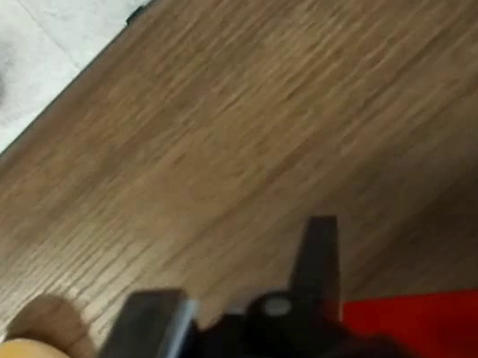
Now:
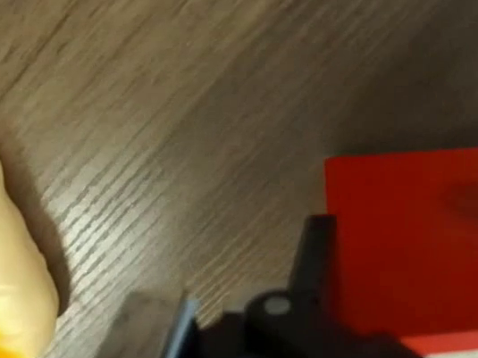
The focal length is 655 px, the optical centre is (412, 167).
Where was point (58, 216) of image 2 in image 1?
out of view
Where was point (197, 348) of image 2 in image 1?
on the gripper
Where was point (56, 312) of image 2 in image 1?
out of view
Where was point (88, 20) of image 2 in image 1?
[185, 265]
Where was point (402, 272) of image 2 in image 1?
out of view
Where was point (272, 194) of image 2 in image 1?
out of view
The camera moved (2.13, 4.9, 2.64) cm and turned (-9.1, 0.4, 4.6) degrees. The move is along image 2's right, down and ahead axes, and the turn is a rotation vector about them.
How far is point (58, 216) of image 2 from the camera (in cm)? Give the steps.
In image 1: out of view, so can't triangulate
Estimated depth ≈ 23.3 cm
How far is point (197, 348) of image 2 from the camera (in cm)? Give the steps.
In image 1: it moves with the camera, so can't triangulate
Estimated depth ≈ 10.9 cm
